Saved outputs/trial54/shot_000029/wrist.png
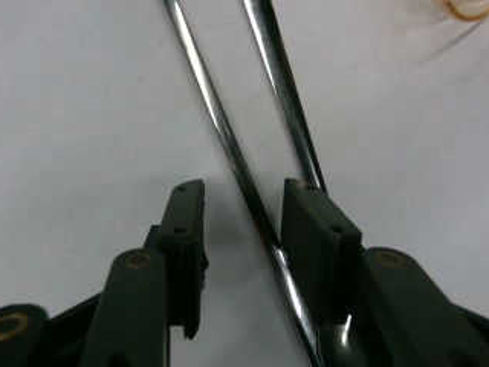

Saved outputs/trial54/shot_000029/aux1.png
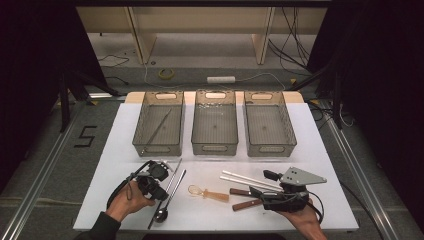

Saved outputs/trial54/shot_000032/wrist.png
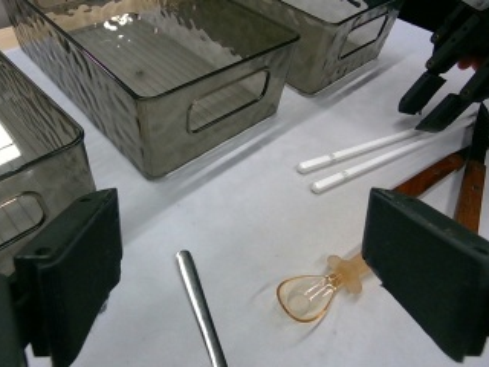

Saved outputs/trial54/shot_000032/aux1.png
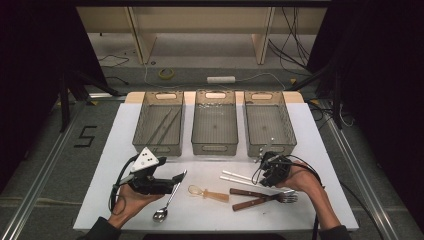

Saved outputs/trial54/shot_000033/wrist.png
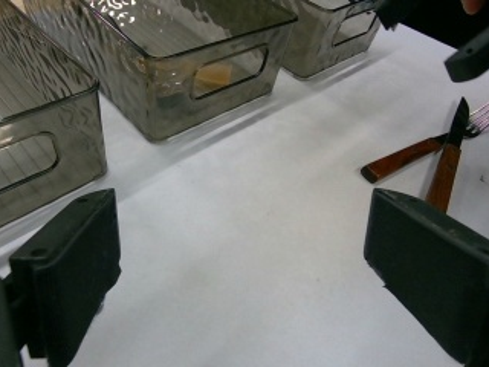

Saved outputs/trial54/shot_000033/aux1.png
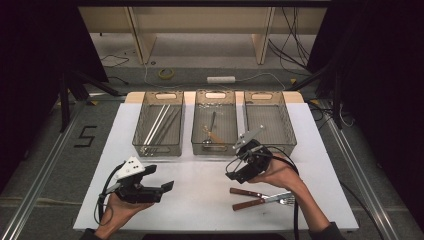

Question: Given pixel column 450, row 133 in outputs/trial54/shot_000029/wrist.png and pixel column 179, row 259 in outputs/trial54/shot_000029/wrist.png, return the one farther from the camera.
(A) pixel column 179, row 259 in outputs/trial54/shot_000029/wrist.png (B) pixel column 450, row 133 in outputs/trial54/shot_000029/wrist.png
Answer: B

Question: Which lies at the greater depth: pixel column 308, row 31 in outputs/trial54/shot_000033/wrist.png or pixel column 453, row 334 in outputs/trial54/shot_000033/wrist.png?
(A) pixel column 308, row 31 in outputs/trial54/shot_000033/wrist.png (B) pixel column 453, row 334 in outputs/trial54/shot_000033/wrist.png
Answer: A

